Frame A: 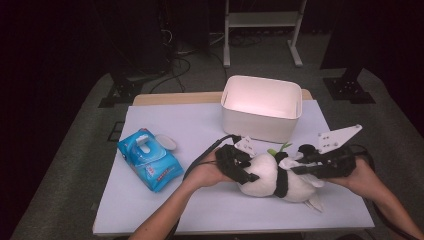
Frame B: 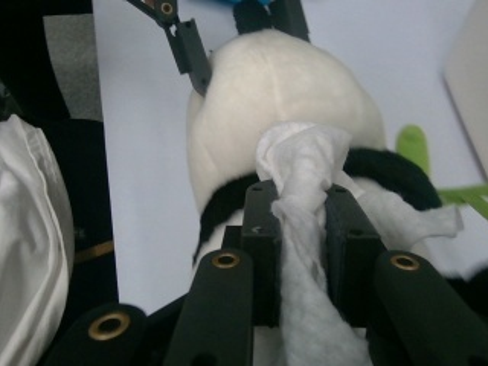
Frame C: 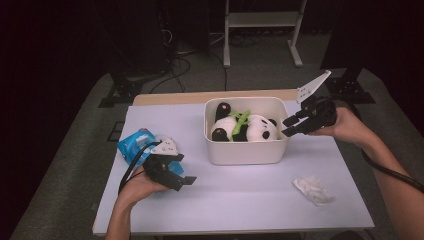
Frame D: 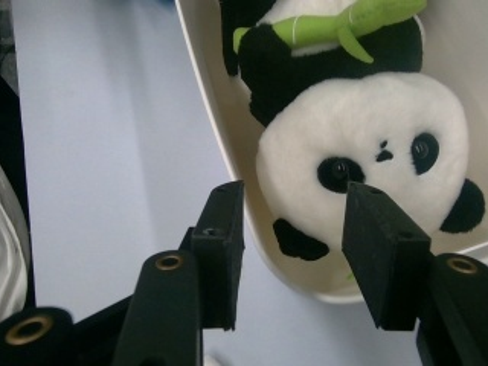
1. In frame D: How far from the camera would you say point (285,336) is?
About 25.4 cm.
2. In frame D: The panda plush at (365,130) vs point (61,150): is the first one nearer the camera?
Yes.
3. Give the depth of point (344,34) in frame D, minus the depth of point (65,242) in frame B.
-13.9 cm.
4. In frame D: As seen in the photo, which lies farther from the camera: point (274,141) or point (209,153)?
Point (209,153).
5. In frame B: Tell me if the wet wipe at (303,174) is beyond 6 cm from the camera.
Yes.
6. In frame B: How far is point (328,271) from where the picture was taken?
About 8.2 cm.
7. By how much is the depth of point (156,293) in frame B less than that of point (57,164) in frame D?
9.5 cm.
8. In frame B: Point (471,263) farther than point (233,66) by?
About 7.6 cm.
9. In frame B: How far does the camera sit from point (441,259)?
About 23.2 cm.
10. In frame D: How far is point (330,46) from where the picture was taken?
About 19.6 cm.
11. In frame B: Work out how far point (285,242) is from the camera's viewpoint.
About 8.2 cm.
